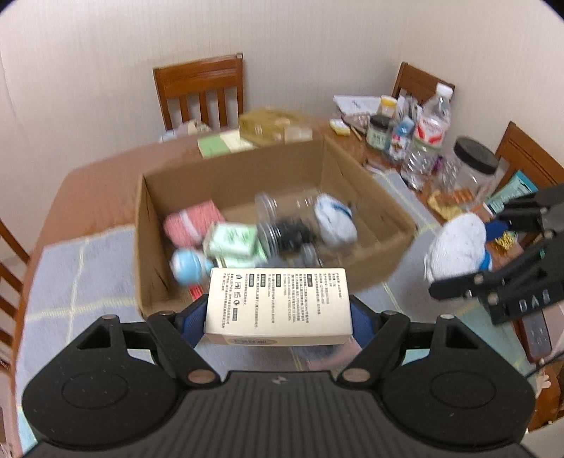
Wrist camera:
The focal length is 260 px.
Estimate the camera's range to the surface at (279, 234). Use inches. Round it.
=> 13in
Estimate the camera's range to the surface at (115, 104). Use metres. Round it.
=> 0.88m
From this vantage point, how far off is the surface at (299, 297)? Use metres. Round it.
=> 0.14m
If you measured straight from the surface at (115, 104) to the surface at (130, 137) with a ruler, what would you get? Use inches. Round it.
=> 7in
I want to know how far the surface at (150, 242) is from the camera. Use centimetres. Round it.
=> 29cm
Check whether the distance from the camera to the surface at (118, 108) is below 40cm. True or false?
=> False
